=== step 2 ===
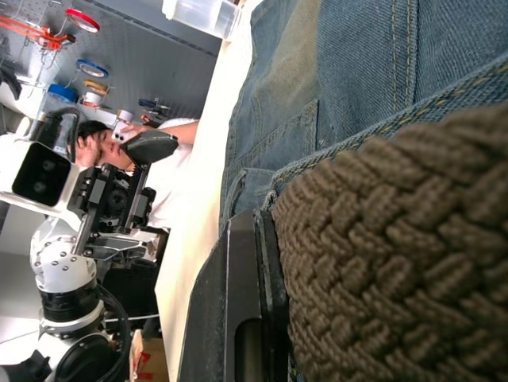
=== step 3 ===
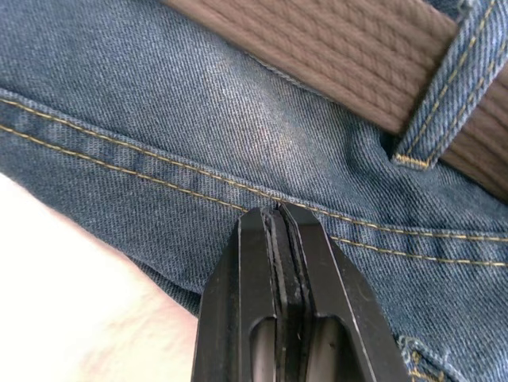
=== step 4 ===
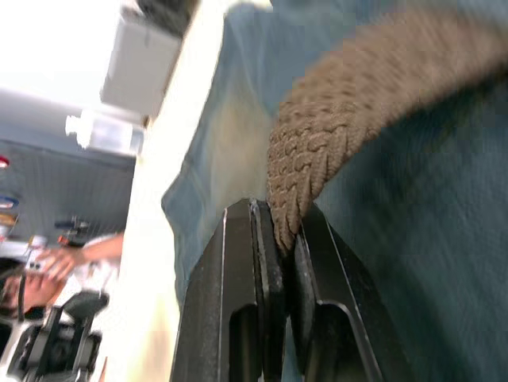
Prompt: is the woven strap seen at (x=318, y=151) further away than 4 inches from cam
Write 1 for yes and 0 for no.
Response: 0

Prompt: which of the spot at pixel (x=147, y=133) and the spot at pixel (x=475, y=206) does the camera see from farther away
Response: the spot at pixel (x=147, y=133)

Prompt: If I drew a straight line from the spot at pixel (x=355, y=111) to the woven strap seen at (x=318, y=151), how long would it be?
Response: ~0.5 inches

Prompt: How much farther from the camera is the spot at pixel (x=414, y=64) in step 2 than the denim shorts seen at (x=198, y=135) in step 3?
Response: 1.2 inches

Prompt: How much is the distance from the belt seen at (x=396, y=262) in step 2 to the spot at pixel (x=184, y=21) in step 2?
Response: ~25.5 inches

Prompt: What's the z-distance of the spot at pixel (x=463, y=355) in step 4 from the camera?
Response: ~3.3 inches

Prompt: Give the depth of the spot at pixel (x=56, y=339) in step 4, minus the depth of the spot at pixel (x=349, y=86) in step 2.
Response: 4.3 inches

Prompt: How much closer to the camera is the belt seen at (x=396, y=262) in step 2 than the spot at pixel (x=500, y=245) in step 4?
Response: 1.3 inches

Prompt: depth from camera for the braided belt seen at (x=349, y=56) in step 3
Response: ~3.6 inches

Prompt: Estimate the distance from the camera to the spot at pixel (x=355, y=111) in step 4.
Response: ~2.7 inches

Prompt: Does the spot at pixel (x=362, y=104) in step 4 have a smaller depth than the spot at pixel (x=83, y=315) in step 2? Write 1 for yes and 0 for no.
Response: 1

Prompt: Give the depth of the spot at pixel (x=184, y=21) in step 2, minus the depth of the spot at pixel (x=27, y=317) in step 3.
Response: 18.9 inches

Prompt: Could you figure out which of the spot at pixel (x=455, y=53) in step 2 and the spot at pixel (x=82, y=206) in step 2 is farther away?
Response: the spot at pixel (x=82, y=206) in step 2

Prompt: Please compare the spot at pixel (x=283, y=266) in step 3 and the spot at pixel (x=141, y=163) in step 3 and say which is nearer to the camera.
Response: the spot at pixel (x=283, y=266) in step 3

